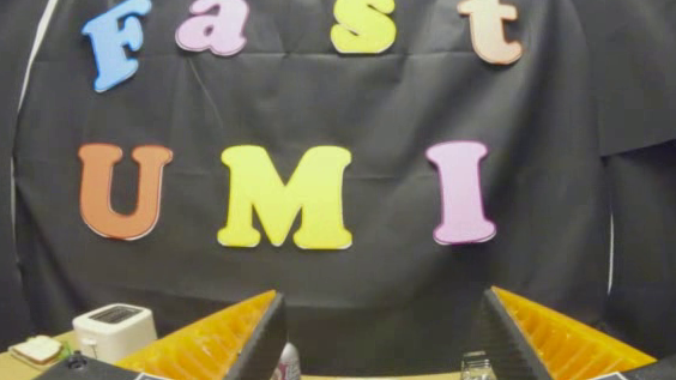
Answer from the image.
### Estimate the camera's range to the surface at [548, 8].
About 42.3 inches

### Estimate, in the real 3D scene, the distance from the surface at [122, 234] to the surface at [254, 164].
About 18.0 inches

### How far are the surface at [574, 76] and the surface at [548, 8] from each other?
About 12.7 inches

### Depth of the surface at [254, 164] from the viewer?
About 41.7 inches

